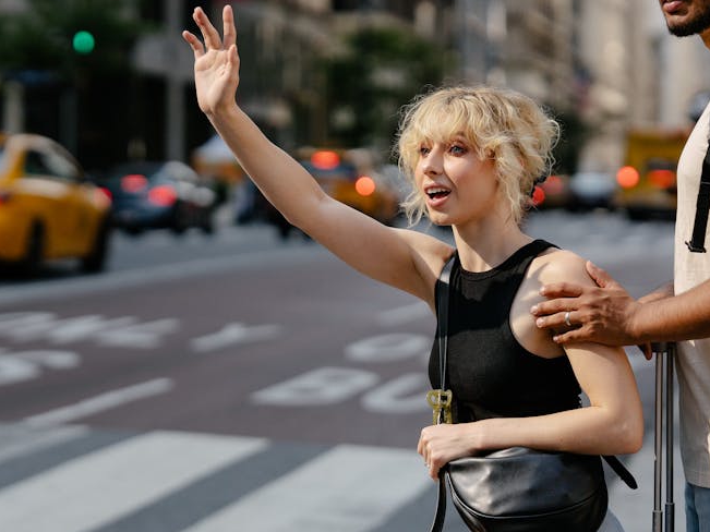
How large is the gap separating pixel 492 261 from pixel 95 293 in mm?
13624

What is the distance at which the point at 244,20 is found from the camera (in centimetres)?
5650

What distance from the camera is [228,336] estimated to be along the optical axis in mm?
12708

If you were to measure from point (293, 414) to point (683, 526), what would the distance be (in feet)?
11.3

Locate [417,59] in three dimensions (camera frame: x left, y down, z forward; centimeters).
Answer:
(-251, -833, 6245)

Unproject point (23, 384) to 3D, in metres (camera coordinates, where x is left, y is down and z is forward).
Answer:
(2.07, 0.74, 9.73)

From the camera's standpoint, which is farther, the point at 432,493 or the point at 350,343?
the point at 350,343

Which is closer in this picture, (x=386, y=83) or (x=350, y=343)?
(x=350, y=343)

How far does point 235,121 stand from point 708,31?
95cm

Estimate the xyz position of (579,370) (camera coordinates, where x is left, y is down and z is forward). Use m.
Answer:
(-0.39, 0.18, 2.72)

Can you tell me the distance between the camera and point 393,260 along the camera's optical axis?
3051 millimetres

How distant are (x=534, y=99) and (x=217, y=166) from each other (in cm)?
3858

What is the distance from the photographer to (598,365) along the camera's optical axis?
2.71 metres

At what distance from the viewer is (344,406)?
30.1ft

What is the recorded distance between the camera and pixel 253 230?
33834 mm

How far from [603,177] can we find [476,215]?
54749 mm

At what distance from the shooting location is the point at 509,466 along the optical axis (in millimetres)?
2708

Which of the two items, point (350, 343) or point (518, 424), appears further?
point (350, 343)

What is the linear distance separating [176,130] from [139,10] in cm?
714

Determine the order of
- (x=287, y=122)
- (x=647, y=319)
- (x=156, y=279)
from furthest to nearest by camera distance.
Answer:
1. (x=287, y=122)
2. (x=156, y=279)
3. (x=647, y=319)

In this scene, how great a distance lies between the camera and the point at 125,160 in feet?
155

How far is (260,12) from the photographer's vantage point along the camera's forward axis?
57.6 meters

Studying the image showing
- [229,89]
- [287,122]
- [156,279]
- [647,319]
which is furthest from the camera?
[287,122]
